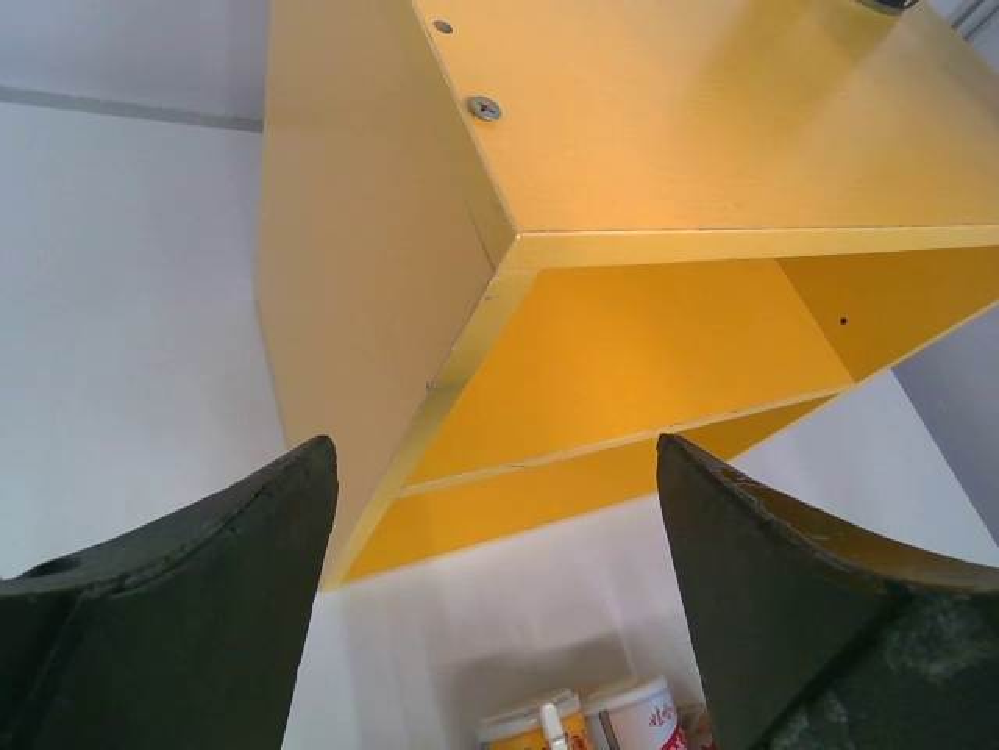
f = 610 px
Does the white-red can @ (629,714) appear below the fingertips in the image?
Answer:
Yes
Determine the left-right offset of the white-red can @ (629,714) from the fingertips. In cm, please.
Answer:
Right: 7.9 cm
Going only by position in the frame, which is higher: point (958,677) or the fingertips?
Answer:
The fingertips
